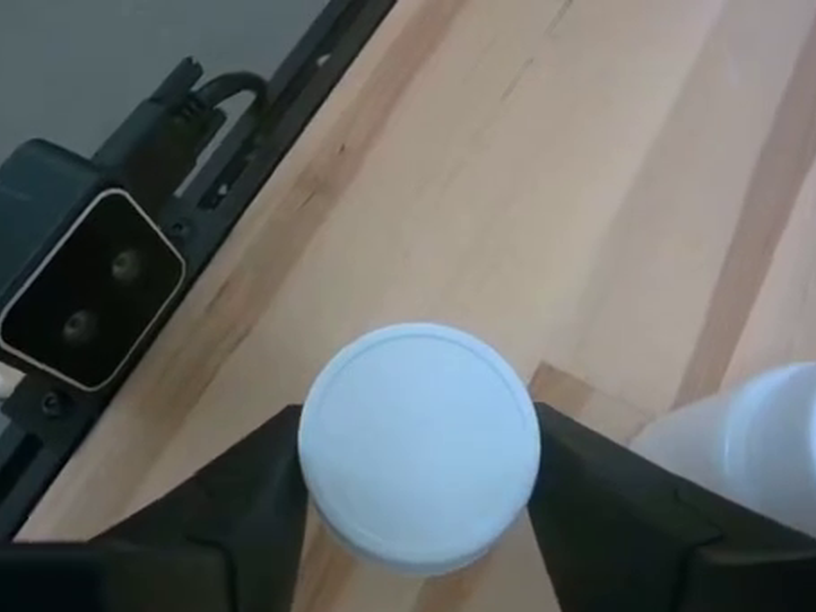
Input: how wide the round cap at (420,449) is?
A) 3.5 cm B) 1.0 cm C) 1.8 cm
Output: A) 3.5 cm
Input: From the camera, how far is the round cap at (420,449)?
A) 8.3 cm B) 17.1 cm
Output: A) 8.3 cm
